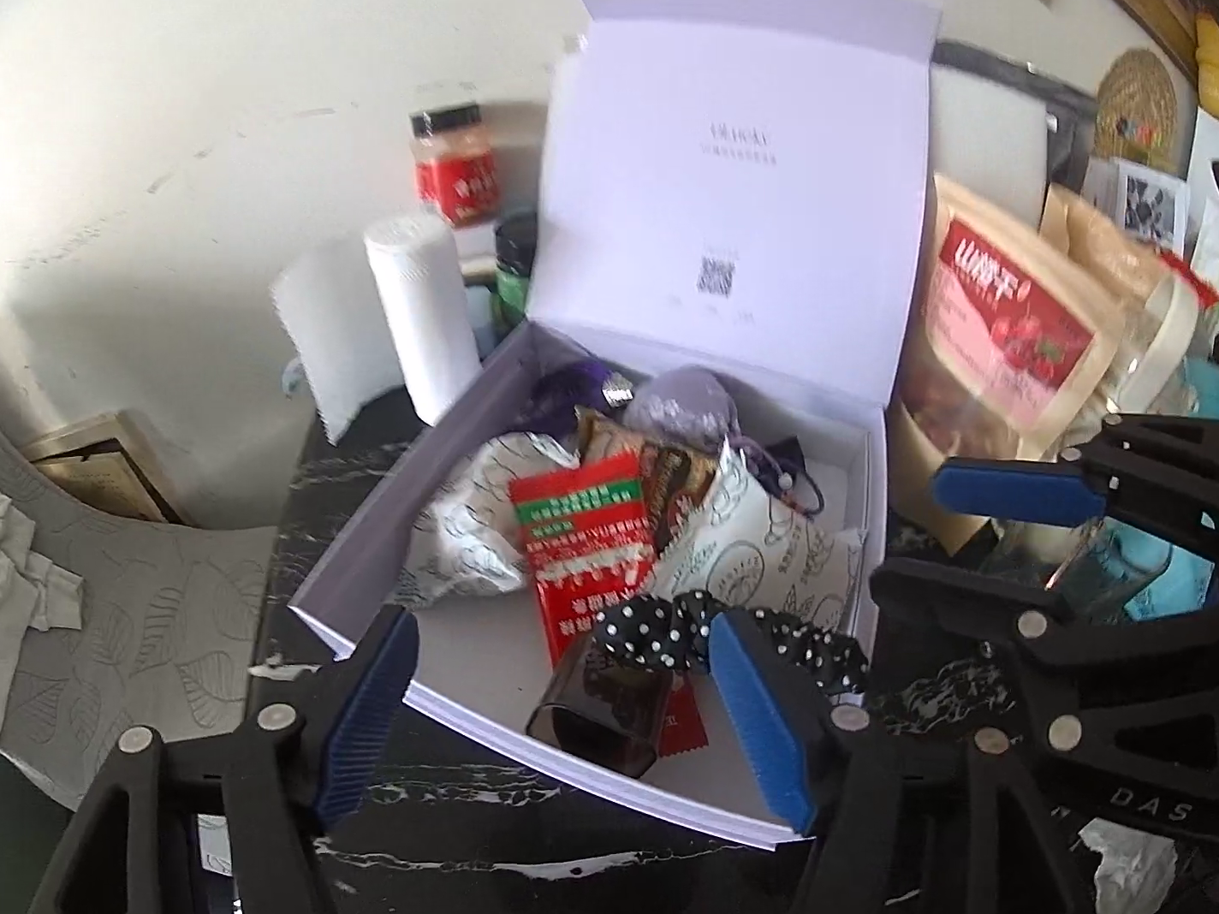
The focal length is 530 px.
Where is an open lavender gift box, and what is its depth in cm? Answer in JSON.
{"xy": [366, 591], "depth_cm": 23.9}
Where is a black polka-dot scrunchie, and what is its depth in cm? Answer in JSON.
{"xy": [657, 632], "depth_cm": 17.5}
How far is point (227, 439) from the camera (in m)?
0.636
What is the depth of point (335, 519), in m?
0.303
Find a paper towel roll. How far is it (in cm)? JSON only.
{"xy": [419, 308], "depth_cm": 28.5}
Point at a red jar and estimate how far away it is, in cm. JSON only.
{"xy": [455, 167], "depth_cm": 38.0}
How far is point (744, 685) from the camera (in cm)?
9.2
